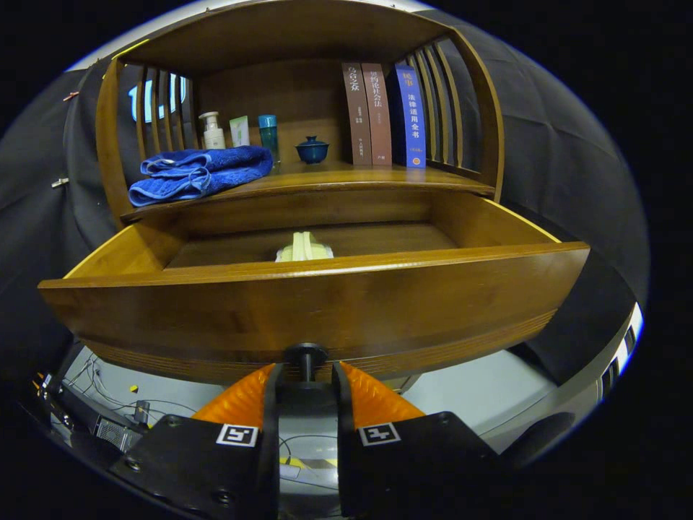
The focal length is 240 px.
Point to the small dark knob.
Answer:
(305,355)

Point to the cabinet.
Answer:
(304, 43)

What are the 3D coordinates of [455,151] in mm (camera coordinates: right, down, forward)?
(196, -214, 338)

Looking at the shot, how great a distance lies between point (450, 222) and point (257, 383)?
37.6 cm

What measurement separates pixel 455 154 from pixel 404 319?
1.164 ft

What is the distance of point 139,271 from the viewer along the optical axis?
0.232 meters

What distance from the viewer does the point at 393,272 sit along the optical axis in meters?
0.122

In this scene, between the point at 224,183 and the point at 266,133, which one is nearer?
the point at 224,183

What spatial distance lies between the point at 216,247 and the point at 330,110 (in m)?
0.452

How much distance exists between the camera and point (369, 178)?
27.7 centimetres

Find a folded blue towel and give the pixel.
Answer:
(200, 174)

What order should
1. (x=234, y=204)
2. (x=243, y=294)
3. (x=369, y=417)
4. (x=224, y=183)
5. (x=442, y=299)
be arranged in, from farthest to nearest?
1. (x=234, y=204)
2. (x=224, y=183)
3. (x=442, y=299)
4. (x=243, y=294)
5. (x=369, y=417)

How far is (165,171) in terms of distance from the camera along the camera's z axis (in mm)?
231

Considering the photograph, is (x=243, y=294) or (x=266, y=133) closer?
(x=243, y=294)

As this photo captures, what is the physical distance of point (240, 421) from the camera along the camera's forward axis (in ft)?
0.222

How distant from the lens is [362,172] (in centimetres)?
31.7

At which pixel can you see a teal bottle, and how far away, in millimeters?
(268, 135), 407 millimeters

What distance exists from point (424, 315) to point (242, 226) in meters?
0.352

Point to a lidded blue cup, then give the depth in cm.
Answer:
(312, 150), 41.7 cm

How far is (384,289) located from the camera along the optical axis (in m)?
0.127

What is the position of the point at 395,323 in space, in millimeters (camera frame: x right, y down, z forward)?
(31, 45, 141)

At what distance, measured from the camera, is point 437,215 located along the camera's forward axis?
15.96 inches

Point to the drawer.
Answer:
[312,303]
